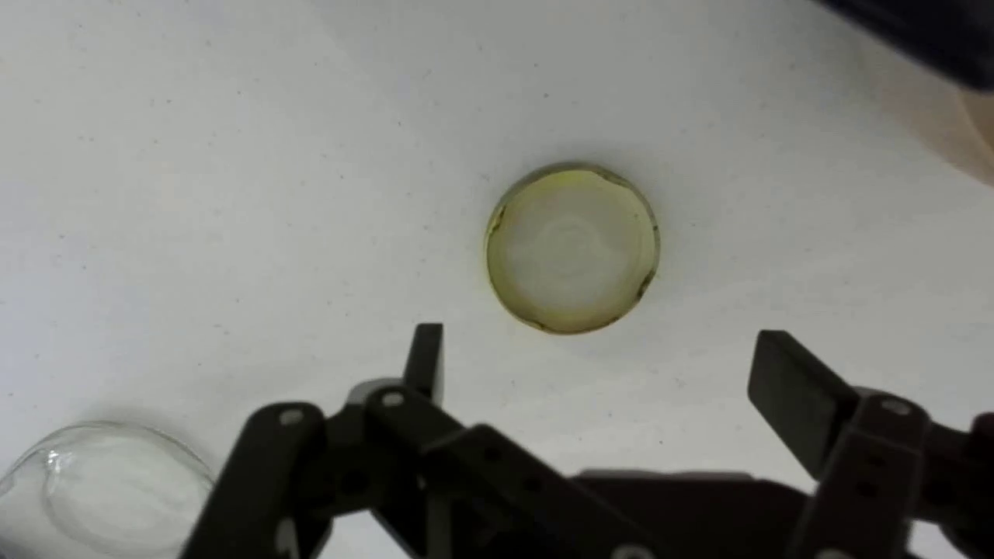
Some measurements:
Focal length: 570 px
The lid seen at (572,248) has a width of 0.07 m.
